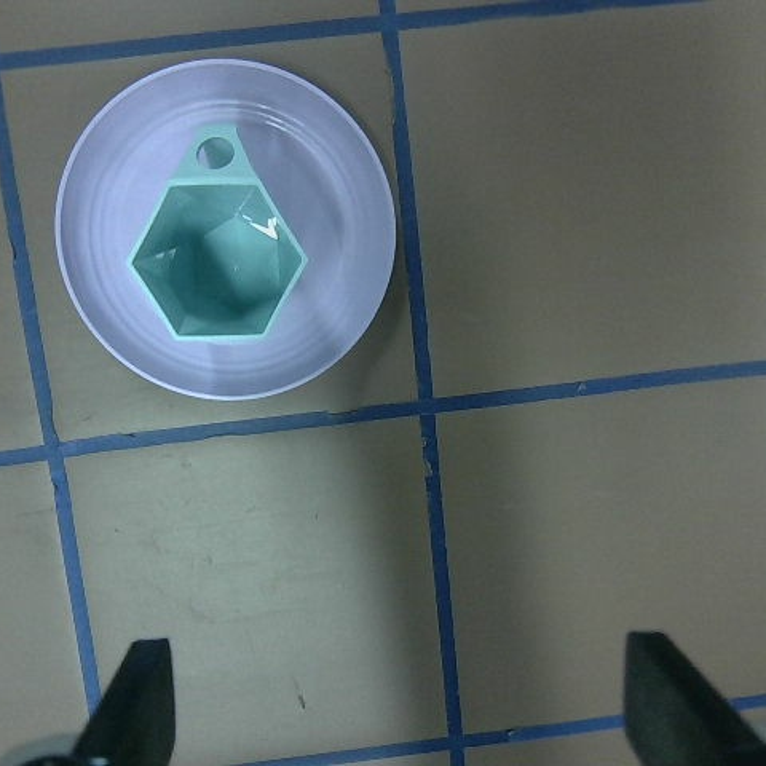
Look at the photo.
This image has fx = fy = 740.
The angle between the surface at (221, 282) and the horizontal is 3 degrees.
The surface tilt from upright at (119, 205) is 75 degrees.
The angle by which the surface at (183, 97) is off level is 33 degrees.
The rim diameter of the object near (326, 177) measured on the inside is 190 mm.
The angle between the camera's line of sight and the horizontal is 80 degrees.
